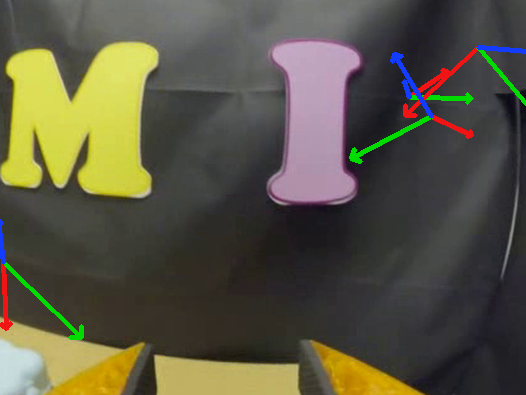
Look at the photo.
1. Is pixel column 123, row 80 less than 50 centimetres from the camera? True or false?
false
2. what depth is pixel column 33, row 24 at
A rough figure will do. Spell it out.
sixty-nine centimetres
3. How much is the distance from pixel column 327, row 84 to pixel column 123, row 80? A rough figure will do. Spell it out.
thirty-seven centimetres
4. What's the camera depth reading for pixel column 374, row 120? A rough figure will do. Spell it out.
seventy-one centimetres
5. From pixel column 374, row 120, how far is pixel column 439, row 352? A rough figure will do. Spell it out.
fifty-seven centimetres
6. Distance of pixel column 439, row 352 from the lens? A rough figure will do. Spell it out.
seventy-nine centimetres
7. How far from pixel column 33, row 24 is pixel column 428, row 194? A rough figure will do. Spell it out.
eighty-seven centimetres
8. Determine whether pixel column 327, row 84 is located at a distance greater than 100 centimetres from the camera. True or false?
false
